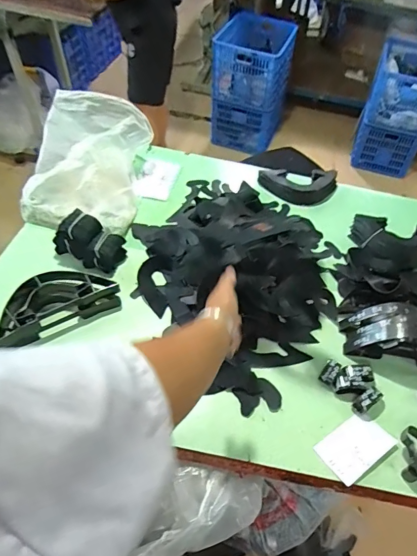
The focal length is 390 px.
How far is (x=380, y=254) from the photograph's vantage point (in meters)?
1.155

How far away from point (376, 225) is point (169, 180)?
66.0 cm

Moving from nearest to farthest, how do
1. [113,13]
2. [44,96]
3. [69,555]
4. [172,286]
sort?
1. [69,555]
2. [172,286]
3. [113,13]
4. [44,96]

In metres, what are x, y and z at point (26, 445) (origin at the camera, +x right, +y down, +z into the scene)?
(-0.086, 0.080, 0.179)

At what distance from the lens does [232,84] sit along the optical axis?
8.987 feet

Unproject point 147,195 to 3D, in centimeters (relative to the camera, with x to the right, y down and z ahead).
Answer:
(-17.9, -23.6, 129.5)

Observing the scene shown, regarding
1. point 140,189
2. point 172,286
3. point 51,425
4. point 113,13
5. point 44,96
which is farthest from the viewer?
point 44,96

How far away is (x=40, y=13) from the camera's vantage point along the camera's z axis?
1955 millimetres

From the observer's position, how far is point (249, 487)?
0.716m

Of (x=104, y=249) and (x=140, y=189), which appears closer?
(x=104, y=249)

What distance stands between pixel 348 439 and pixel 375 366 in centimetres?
21.3

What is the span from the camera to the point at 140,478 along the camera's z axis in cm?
24.0

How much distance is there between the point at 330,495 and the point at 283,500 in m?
0.111

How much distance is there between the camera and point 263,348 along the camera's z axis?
912mm

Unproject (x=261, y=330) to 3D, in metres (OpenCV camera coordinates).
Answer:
(0.136, 0.136, 0.953)

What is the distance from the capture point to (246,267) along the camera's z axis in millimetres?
881

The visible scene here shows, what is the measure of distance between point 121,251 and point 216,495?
0.668 metres

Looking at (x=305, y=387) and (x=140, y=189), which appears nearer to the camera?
(x=305, y=387)

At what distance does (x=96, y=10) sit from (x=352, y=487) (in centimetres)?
205.5

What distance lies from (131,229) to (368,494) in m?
0.914

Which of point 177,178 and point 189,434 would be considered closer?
point 189,434

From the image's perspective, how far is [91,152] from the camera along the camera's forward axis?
3.972 feet

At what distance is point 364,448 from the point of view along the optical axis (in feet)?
2.412
